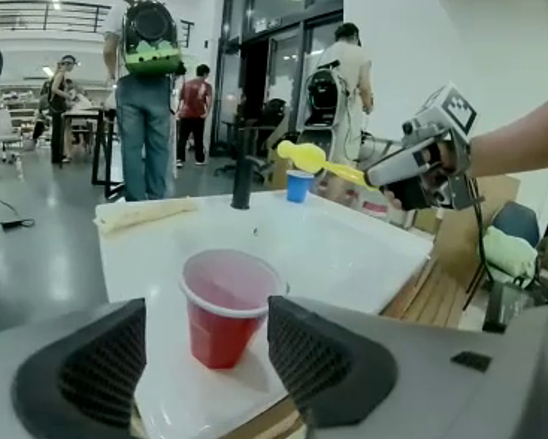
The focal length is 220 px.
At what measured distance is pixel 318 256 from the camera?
406mm

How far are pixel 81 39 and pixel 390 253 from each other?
6.238 m

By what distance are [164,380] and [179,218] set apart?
0.301 metres

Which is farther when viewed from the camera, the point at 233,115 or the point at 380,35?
the point at 233,115

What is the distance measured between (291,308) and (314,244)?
1.192 ft

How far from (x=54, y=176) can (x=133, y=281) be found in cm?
262.8

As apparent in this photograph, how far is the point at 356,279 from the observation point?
0.355m

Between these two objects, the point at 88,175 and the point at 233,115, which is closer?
the point at 88,175

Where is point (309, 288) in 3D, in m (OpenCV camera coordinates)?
(0.050, 0.094, 0.315)

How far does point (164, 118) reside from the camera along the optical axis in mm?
1254

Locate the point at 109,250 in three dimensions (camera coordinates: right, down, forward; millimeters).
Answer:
(-222, 49, 257)

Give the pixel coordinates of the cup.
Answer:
(229,309)

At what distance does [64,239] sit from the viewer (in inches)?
36.03

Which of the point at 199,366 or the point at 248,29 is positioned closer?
the point at 199,366

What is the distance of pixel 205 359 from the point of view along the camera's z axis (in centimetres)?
16.6

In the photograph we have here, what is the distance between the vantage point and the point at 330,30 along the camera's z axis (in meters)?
2.856

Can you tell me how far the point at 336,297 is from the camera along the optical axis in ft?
1.010

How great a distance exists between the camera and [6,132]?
173.0cm
